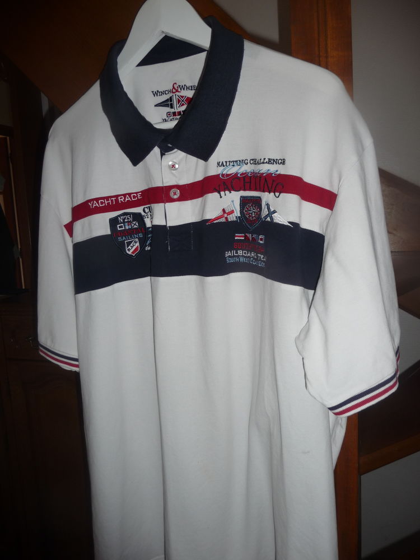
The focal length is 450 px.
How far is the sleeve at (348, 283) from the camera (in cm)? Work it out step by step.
Edges: (346, 164), (369, 407)
True size ≈ 30.5 cm
Size in the image = √((369 - 346)² + (407 - 164)²) = 244 px
Distance from the camera = focal length × true size / size in the image = 450 × 30.5 / 244 = 56.2 cm
